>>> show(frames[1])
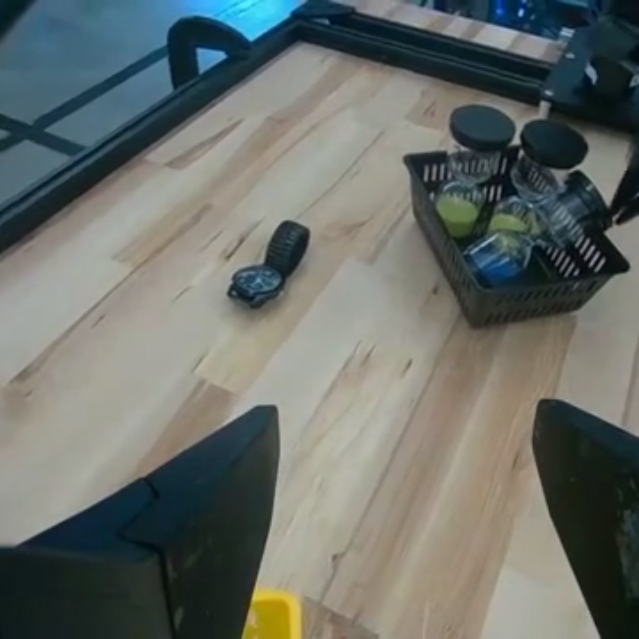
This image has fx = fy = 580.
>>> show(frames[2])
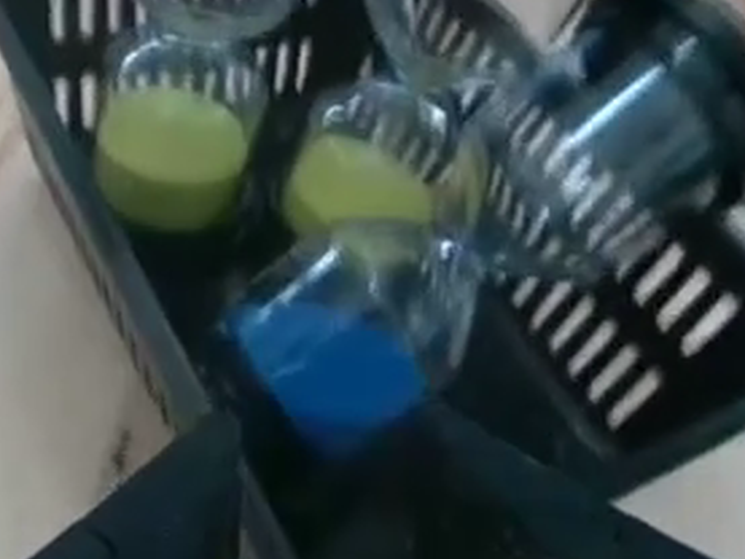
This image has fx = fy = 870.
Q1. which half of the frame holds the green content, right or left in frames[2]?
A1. left

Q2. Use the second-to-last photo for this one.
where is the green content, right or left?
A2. right

